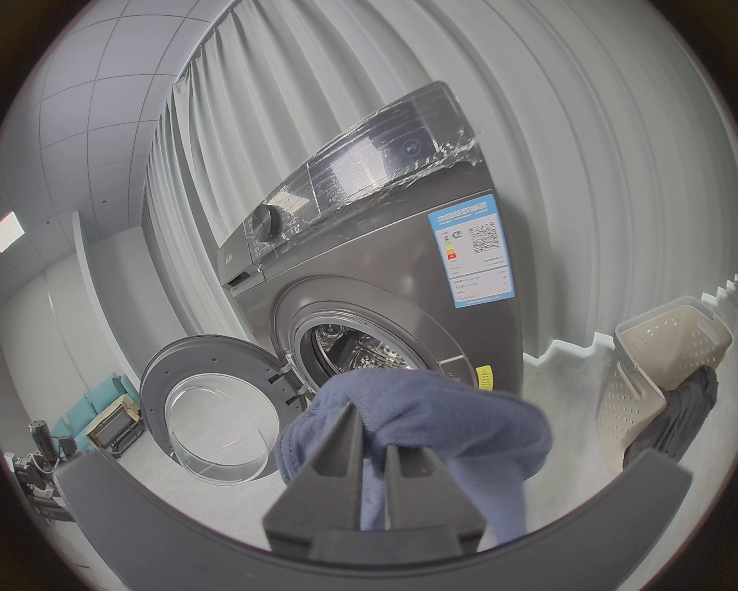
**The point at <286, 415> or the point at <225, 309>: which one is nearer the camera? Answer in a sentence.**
The point at <286, 415> and the point at <225, 309> differ in depth, and the closer of them is the point at <286, 415>.

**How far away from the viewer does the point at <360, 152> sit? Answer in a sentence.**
By my estimate, the point at <360, 152> is 18.8 cm from the camera.

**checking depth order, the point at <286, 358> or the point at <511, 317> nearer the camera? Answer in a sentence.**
Comparing the point at <286, 358> and the point at <511, 317>, the smaller distance from the camera belongs to the point at <511, 317>.

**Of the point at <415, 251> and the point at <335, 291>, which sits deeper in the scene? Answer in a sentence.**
Of the pair the point at <415, 251> and the point at <335, 291>, the one farther out is the point at <335, 291>.

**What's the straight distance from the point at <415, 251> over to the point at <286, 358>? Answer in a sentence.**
The direct distance between the point at <415, 251> and the point at <286, 358> works out to 44.3 cm.

